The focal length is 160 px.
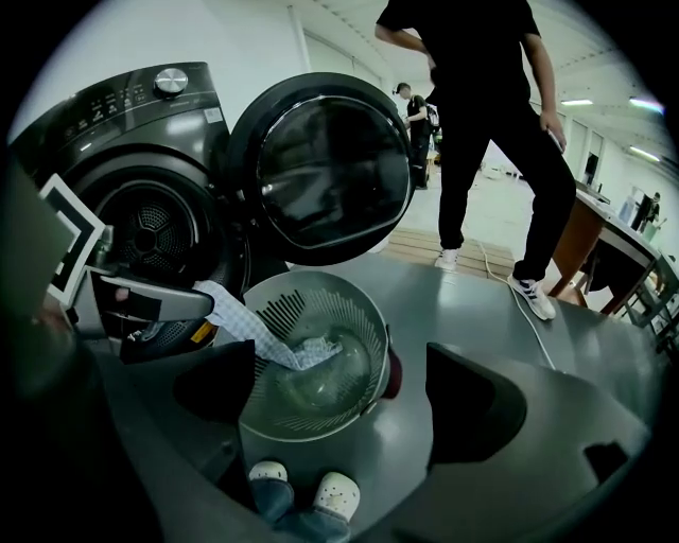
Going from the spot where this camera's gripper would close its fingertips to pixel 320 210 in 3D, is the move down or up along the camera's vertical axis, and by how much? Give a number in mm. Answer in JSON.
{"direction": "up", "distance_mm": 176}

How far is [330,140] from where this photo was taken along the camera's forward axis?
0.26m

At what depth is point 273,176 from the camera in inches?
10.14

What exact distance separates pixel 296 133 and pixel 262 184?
0.365ft

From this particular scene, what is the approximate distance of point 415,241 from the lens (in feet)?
3.43

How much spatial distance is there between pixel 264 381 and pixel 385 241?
3.227 ft

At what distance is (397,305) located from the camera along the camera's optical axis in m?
0.59

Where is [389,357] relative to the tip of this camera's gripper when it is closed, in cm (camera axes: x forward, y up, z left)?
(13.0, -9.4, -9.1)

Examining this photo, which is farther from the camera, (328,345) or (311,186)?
(328,345)

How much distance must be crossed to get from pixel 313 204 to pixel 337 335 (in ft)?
1.40

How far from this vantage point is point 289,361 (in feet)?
1.50

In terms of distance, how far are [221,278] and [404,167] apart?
1.732 feet

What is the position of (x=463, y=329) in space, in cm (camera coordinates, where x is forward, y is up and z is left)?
(45.9, -21.3, -43.7)

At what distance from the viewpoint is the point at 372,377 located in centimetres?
35.2

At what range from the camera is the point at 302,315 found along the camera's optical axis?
496 mm

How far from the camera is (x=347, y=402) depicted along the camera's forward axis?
1.250 ft

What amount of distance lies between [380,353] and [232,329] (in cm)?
33.0

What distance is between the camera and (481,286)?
22.38 inches

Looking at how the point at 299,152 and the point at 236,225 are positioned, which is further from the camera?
the point at 236,225

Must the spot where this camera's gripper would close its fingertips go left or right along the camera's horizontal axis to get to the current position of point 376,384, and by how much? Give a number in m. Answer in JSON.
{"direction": "right", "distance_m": 0.068}

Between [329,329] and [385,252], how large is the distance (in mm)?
633

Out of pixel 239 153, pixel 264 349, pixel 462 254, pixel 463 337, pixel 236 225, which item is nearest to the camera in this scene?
pixel 239 153

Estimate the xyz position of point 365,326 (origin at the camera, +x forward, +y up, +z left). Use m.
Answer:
(0.367, -0.138, -0.064)

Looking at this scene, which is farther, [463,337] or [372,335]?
[463,337]

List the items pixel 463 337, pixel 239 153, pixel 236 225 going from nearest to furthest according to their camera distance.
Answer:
pixel 239 153 < pixel 236 225 < pixel 463 337

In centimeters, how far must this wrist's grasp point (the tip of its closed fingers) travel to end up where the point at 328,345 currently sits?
45.5

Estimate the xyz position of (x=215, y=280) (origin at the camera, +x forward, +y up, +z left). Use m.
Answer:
(0.357, -0.031, 0.319)
